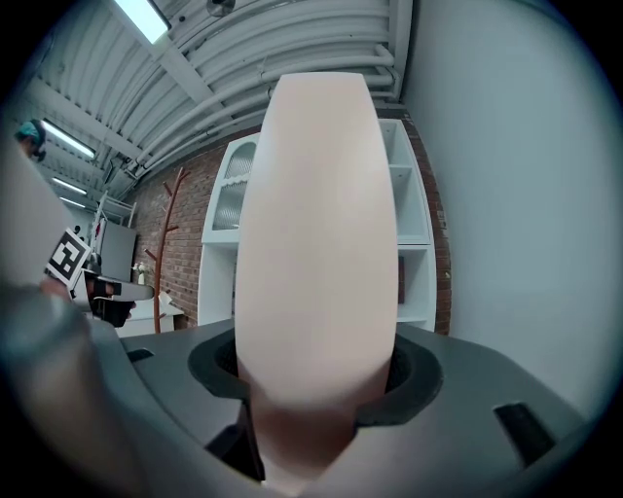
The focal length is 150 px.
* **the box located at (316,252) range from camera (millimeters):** 63
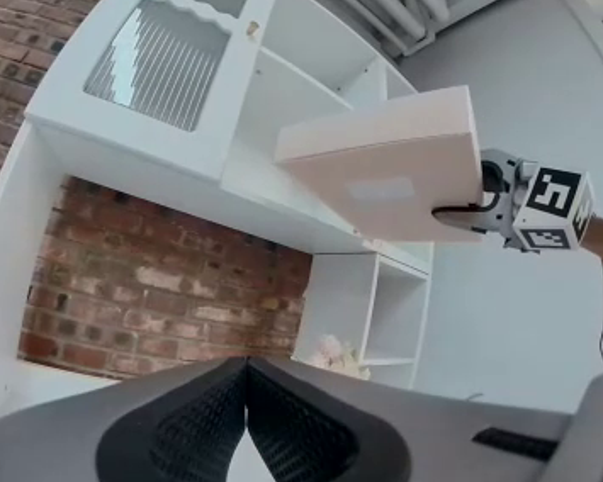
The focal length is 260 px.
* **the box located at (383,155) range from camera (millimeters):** 270
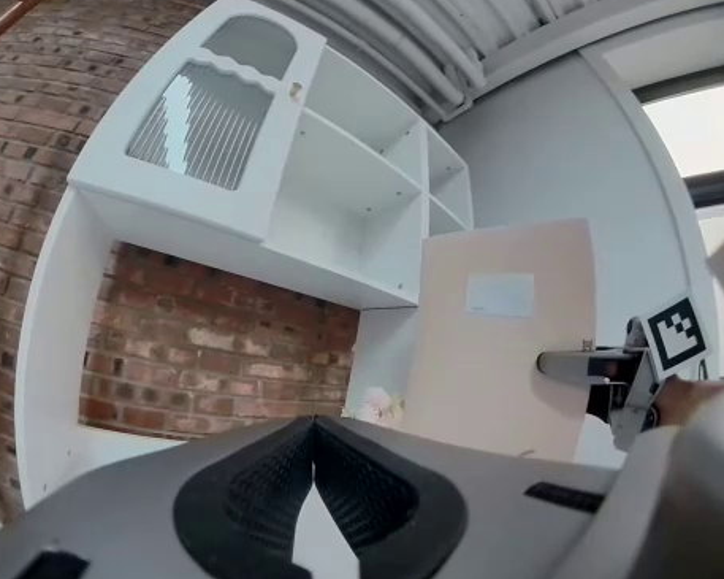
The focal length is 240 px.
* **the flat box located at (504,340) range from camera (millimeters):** 292
